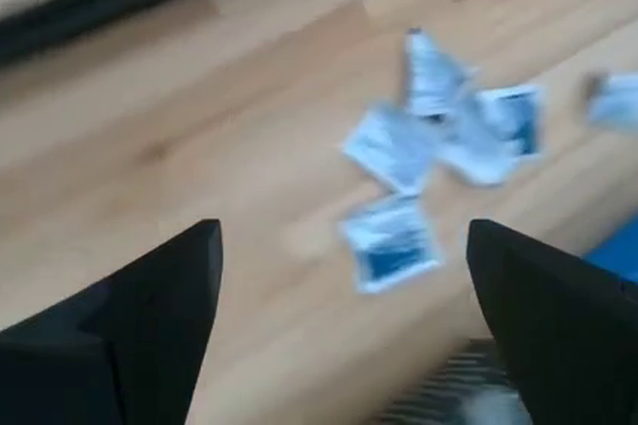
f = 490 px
Input: Gripper aimed at the loose packets @ (438, 148), within 40 mm?
Output: no
Input: Where along the depth axis is the loose packets @ (438, 148), counting from the camera? (in mm) Digits only.
Output: 281
